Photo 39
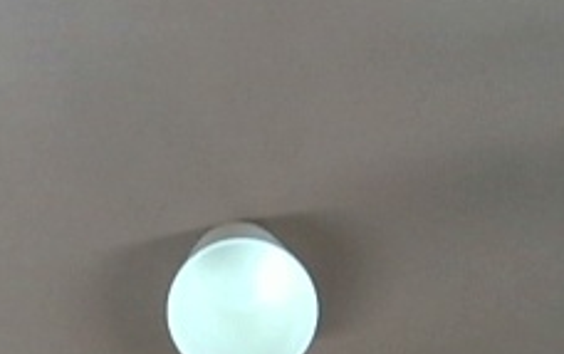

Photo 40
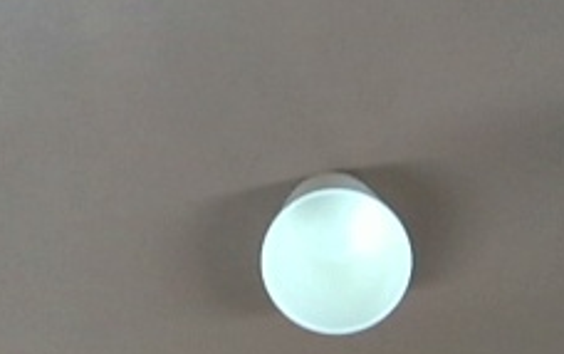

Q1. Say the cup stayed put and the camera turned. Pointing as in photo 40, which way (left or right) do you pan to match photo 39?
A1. right

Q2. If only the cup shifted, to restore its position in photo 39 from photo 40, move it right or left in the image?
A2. left

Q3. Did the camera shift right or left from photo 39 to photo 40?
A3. left

